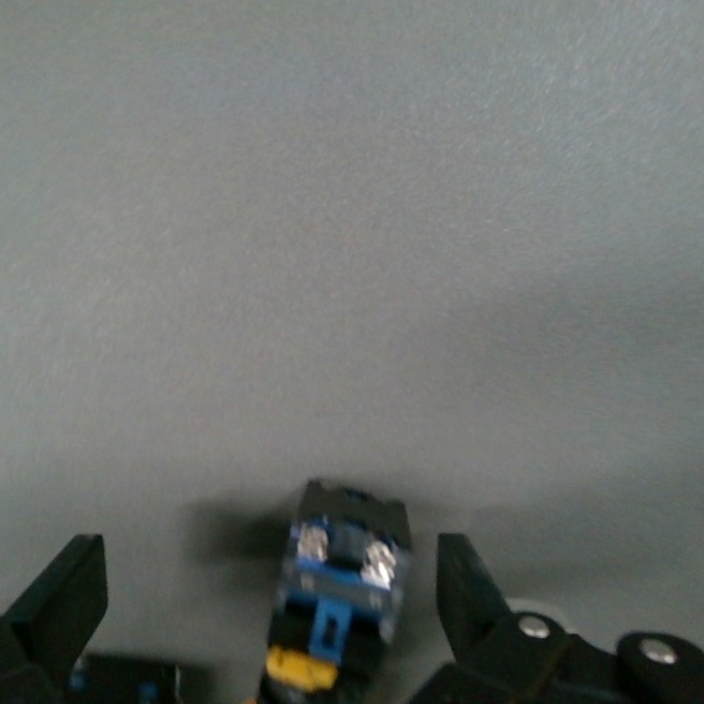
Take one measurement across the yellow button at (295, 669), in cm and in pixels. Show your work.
Actual span ≈ 1.7 cm
Opposite edges: (267, 660), (334, 682)
Apparent span = √((334 − 267)² + (682 − 660)²) = 71 px
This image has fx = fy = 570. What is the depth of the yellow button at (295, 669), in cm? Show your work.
Depth = focal length × actual span / apparent span = 570 × 1.7 / 71 = 13.6 cm
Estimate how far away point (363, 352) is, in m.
0.17
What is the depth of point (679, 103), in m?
0.15
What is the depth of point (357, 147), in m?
0.16
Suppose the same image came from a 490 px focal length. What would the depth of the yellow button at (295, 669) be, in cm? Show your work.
Depth = focal length × actual span / apparent span = 490 × 1.7 / 71 = 11.7 cm
